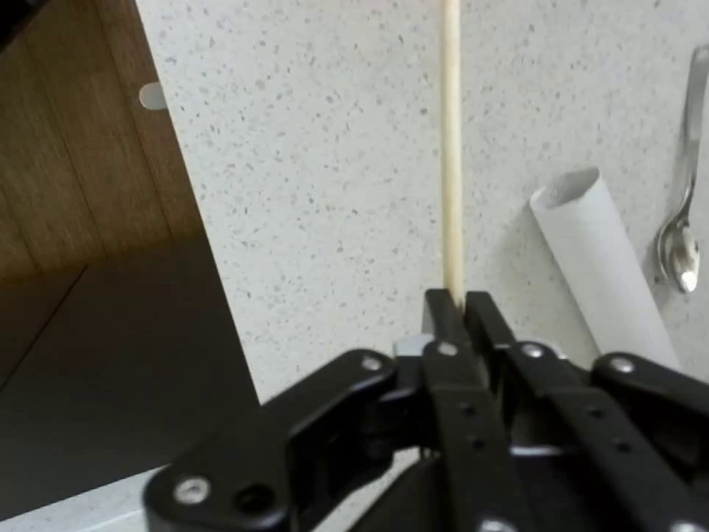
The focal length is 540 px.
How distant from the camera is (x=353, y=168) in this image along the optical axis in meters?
0.31

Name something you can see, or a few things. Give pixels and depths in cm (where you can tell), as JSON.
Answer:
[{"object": "pale wooden stick", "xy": [452, 148]}, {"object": "white tube", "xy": [608, 274], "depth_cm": 33.7}]

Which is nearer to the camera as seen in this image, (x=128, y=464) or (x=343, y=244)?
(x=343, y=244)

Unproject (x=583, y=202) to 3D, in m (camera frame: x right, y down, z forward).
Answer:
(0.135, -0.037, 0.318)

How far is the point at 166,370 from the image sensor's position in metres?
0.53

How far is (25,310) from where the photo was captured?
35.09 inches

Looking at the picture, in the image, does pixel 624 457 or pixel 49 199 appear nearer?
pixel 624 457

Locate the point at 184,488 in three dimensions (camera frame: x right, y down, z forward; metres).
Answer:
(-0.026, 0.034, 0.084)

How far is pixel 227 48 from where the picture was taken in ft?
0.89

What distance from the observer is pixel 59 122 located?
1.12 meters

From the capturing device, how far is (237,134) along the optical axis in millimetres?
283

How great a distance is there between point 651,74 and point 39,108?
1.14 meters

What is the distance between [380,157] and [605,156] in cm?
15.2

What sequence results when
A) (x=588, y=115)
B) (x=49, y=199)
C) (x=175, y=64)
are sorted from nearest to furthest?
(x=175, y=64) < (x=588, y=115) < (x=49, y=199)

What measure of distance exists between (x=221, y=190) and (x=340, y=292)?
0.09 meters

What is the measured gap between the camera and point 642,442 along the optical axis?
0.09 meters

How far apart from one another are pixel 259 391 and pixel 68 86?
1033mm

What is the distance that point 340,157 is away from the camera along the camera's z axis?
0.30 meters
